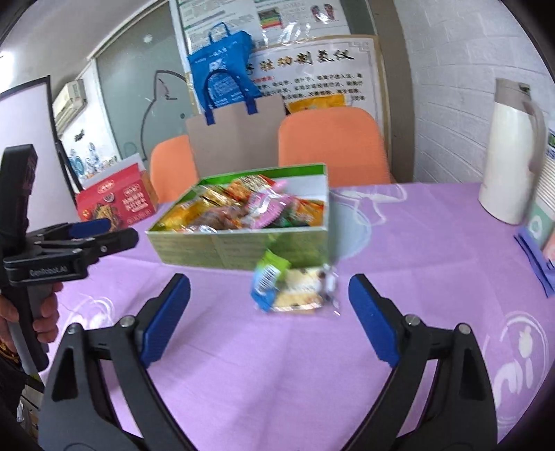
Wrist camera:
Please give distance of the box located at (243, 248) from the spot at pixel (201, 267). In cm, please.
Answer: It comes to 9.4 cm.
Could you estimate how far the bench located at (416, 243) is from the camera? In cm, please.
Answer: About 25.0 cm from the camera.
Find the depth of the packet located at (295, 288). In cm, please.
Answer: Looks like 23.0 cm.
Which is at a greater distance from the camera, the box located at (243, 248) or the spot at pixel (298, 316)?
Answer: That's the box located at (243, 248).
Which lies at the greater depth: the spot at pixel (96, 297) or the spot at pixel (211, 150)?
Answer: The spot at pixel (211, 150) is further.
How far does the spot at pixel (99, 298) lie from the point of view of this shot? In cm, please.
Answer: I'd say 28.1 cm.
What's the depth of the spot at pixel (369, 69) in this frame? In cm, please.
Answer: About 69.6 cm.
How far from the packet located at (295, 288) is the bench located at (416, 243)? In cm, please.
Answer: About 18.8 cm, straight-line.
